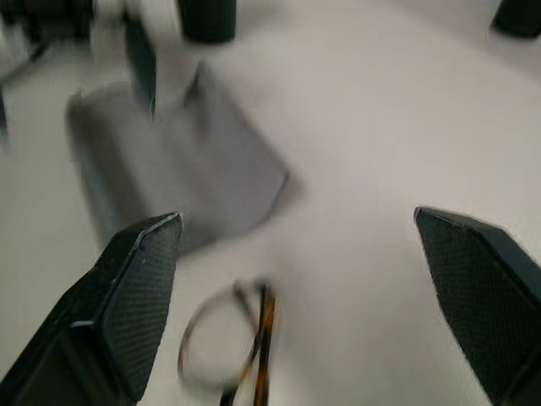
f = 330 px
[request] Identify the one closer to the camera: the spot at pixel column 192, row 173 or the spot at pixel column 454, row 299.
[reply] The spot at pixel column 454, row 299.
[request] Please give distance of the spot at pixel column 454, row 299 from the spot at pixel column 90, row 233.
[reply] About 193 mm.
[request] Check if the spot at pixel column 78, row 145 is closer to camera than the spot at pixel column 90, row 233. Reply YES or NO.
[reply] NO
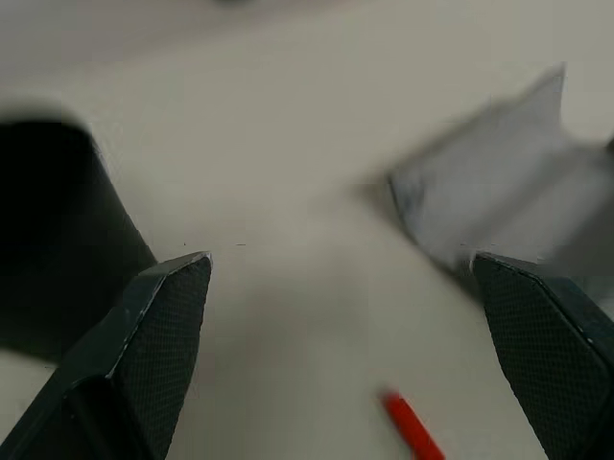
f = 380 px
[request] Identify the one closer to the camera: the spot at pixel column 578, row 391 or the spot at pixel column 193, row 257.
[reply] The spot at pixel column 578, row 391.
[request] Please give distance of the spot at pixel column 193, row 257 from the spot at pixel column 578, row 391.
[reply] About 82 mm.
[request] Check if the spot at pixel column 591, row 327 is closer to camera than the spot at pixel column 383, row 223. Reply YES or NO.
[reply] YES
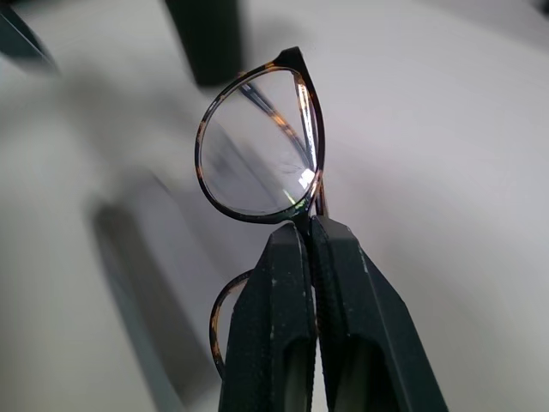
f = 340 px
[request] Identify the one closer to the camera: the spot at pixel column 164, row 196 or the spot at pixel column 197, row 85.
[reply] The spot at pixel column 164, row 196.
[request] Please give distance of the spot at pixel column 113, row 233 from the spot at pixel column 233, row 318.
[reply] About 208 mm.
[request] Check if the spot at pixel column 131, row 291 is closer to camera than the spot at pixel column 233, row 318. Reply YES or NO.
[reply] NO
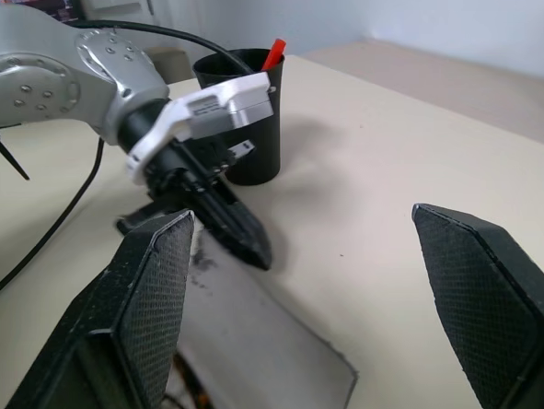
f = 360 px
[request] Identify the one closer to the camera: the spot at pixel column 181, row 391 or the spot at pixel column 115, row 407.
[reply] The spot at pixel column 115, row 407.
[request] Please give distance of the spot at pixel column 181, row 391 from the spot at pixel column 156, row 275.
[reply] About 165 mm.
